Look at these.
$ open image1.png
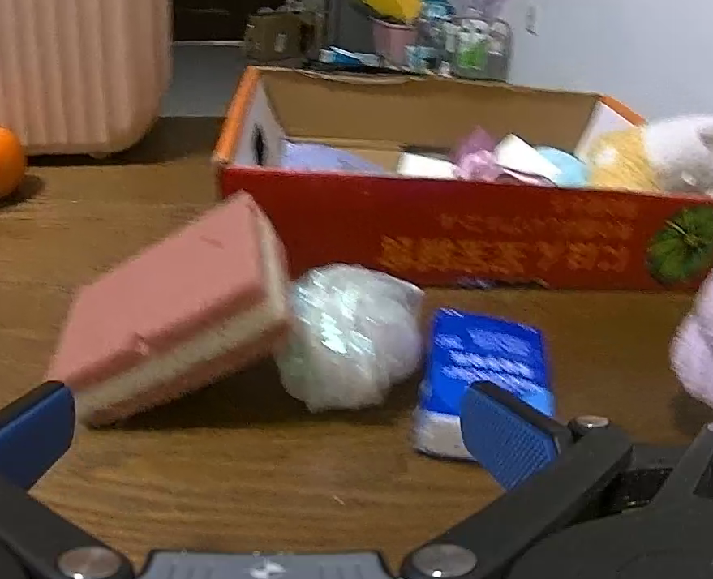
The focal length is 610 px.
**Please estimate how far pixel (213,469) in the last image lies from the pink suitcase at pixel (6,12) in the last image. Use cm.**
38.4cm

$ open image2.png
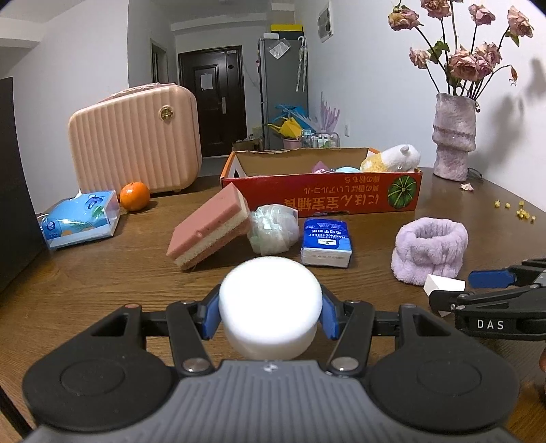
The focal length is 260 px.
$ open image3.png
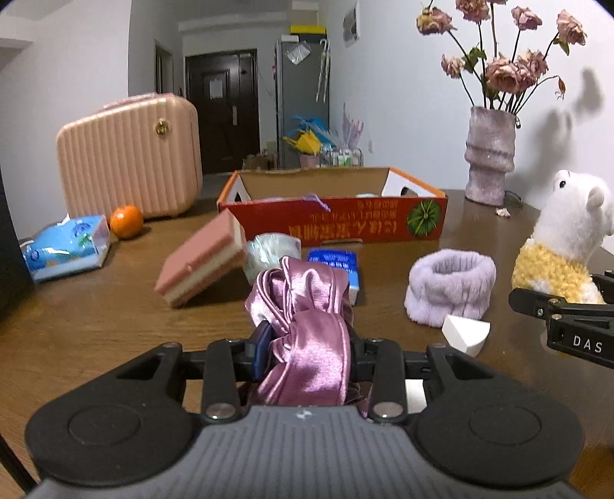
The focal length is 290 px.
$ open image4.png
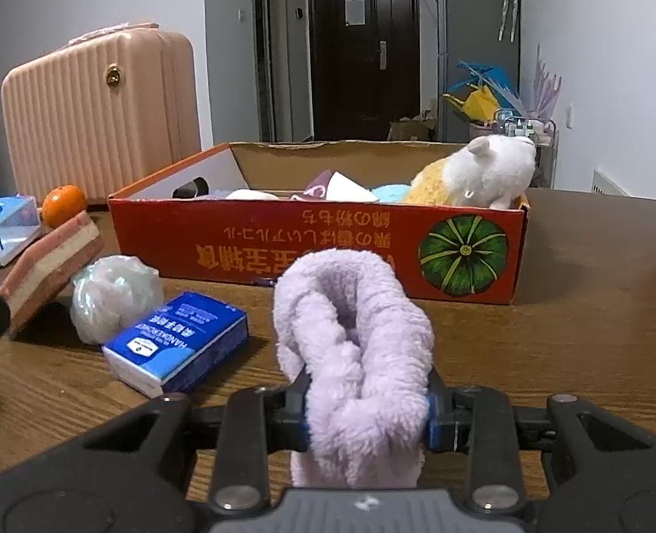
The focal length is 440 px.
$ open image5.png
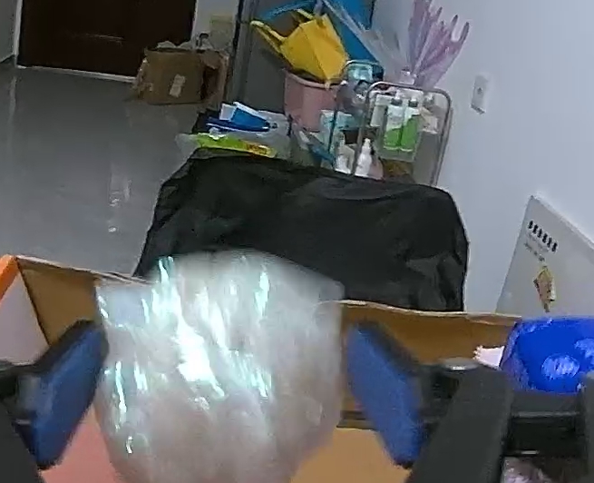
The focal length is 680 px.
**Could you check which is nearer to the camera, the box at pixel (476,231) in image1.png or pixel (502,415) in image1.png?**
pixel (502,415) in image1.png

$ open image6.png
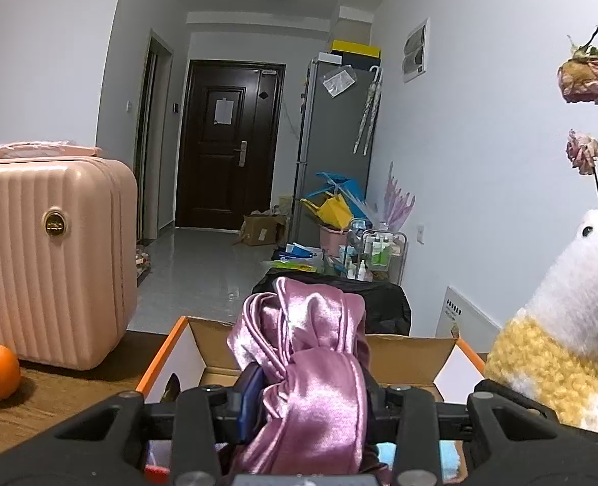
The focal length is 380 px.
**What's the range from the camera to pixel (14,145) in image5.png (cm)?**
282.8cm

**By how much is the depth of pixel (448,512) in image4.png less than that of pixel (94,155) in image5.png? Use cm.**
287.1cm

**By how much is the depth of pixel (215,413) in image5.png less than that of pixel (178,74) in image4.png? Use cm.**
40.8cm

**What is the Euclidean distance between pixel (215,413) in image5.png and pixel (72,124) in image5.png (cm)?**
340.1cm

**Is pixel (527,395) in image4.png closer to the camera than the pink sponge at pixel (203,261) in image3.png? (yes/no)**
yes

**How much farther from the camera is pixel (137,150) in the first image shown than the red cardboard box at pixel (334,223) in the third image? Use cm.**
11.4cm

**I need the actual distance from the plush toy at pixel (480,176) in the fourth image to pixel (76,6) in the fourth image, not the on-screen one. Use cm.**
355.2cm

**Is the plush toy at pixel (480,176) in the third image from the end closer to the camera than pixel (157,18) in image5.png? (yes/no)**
yes

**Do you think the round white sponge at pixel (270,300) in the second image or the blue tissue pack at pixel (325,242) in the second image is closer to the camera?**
the round white sponge

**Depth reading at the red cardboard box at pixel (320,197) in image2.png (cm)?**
37.7cm

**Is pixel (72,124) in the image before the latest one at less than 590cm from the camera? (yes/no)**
yes

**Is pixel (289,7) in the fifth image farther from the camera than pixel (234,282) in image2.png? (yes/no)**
yes

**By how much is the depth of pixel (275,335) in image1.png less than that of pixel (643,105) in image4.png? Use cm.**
65.8cm

